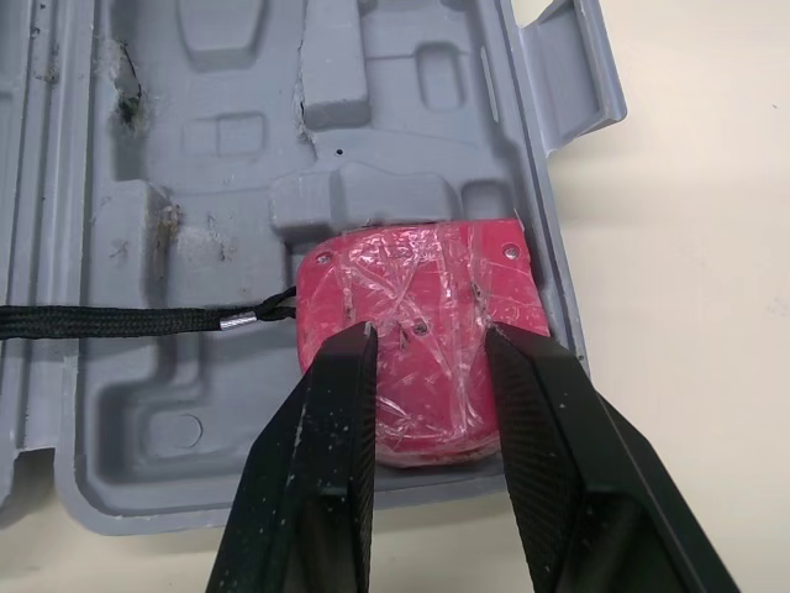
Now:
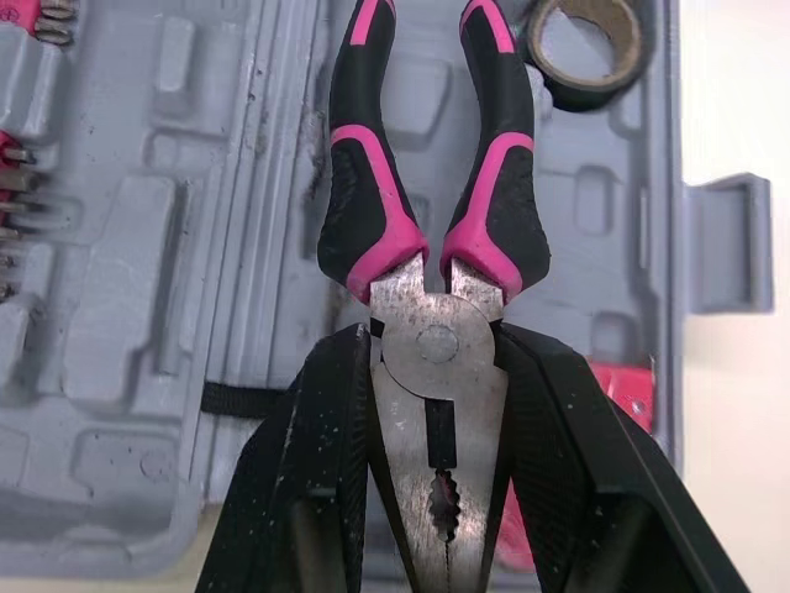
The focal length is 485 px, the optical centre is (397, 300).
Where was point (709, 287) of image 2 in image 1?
[562, 115]
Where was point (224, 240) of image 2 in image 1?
[17, 172]
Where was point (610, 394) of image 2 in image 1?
[476, 250]
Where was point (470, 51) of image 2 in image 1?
out of view
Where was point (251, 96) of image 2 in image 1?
[35, 30]
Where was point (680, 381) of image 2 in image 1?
[558, 223]
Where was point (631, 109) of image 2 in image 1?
out of view
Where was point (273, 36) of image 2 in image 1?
out of view
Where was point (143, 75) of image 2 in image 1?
out of view
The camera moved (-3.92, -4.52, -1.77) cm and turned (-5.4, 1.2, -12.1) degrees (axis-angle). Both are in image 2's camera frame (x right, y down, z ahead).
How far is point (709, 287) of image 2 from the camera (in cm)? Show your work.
Same point in image 1: (562, 115)
Lens distortion: small
Corrected for the turn = (562, 115) rotated by (5.4, -1.2, 12.1) degrees = (598, 102)
Disparity in y = 102 - 287 = -185 px
Pixels from centre = 102 - 300 = -198 px
Depth = (focal length · move down - pixels from centre · move ahead) / disparity = (485 · (-4.52) - (-198) · (-1.77)) / (-185) = (-2192.2 - 350.46) / (-185) = -2542.66 / (-185) = 13.7 cm
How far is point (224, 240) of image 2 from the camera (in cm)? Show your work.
Same point in image 1: (17, 172)
Lens distortion: small
Corrected for the turn = (17, 172) rotated by (5.4, -1.2, 12.1) degrees = (28, 36)
Disparity in y = 36 - 240 = -204 px
Pixels from centre = 36 - 300 = -264 px
Depth = (focal length · move down - pixels from centre · move ahead) / disparity = (485 · (-4.52) - (-264) · (-1.77)) / (-204) = (-2192.2 - 467.28) / (-204) = -2659.48 / (-204) = 13.0 cm
